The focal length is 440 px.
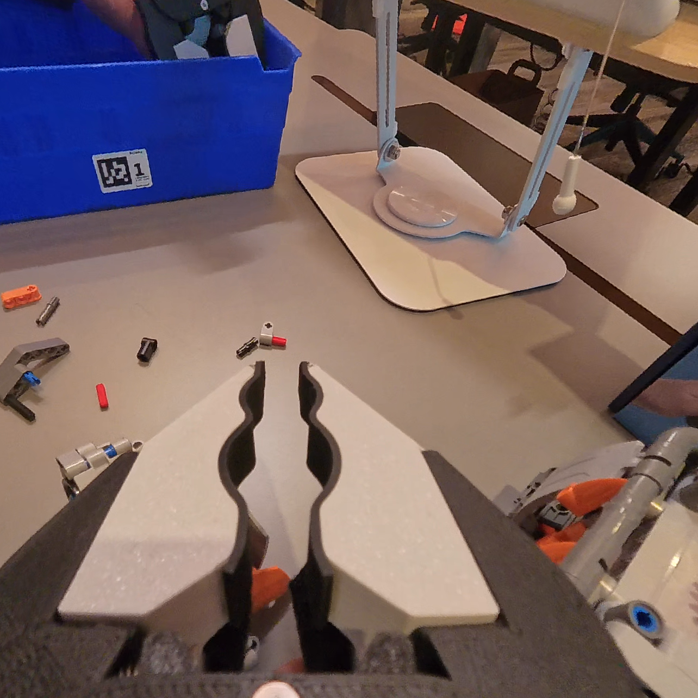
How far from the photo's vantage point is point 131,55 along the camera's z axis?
46.9 cm

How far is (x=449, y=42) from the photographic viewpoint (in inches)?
103.74

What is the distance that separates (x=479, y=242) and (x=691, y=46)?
17.7 cm

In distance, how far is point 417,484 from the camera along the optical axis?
86mm

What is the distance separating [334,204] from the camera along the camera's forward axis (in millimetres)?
413

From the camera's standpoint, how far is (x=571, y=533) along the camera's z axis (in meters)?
0.148

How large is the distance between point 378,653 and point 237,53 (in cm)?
43.0

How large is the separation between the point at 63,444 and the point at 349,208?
0.997ft

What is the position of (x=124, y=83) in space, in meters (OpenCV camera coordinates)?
(-0.155, -0.175, 0.304)

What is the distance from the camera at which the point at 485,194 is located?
1.521ft

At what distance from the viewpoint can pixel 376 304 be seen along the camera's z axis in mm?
336

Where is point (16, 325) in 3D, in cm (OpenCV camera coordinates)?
(-21.7, -1.4, 25.8)

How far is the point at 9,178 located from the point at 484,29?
2502mm

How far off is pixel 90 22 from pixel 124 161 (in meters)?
0.207

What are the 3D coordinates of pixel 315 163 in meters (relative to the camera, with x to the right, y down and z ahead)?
(-0.040, -0.174, 0.458)

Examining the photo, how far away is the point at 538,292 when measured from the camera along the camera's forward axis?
1.242 ft

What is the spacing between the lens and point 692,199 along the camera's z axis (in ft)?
5.829
